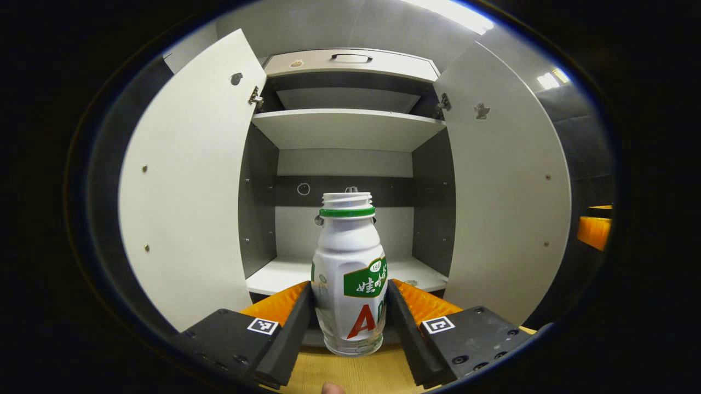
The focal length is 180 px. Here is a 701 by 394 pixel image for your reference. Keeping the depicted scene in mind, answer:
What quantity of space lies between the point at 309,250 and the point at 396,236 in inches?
12.70

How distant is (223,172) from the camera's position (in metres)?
0.258

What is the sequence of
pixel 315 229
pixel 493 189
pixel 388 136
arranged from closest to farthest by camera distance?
pixel 493 189
pixel 388 136
pixel 315 229

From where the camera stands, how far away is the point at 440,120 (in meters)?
0.383

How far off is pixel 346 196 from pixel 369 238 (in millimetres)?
34

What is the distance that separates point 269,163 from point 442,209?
0.545m

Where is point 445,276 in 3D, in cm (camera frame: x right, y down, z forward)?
(26.0, 23.6, 38.1)

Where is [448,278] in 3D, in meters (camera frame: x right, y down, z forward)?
(0.242, 0.217, 0.339)

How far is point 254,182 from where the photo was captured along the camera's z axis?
0.421 metres

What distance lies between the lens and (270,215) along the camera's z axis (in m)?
0.546

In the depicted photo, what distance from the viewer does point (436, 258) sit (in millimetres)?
439

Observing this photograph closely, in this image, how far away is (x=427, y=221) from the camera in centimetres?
51.2

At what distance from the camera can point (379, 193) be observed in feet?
2.032

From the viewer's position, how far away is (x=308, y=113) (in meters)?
0.357

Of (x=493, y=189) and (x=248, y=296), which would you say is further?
(x=248, y=296)

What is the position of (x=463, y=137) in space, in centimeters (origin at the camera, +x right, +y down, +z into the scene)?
(25.1, -15.8, 30.5)

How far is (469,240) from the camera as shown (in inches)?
11.60

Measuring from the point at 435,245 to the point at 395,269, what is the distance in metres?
0.144

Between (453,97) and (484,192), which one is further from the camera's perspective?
(453,97)

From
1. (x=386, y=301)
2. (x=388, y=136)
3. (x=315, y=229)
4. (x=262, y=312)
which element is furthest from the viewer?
(x=315, y=229)

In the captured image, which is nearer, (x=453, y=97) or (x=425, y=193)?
(x=453, y=97)

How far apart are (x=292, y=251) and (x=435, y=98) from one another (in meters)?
0.742

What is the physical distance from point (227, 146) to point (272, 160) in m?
0.293
